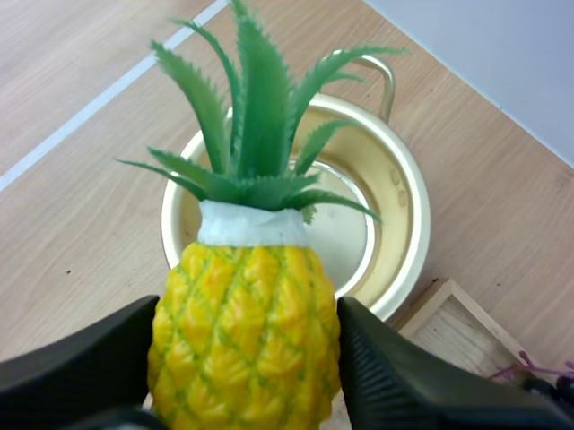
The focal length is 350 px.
- Where in the image do you see the pineapple, and how far from the camera (in centimetres)?
- (246, 331), 8.5 centimetres
- Checking: how far is the point at (59, 23) from my camera right now (centimetres)?
- ~33.9 centimetres
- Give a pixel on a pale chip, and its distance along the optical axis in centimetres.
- not in the image
- Find the depth of the pot near (395, 205). Answer in centimetres.
- ~21.7 centimetres
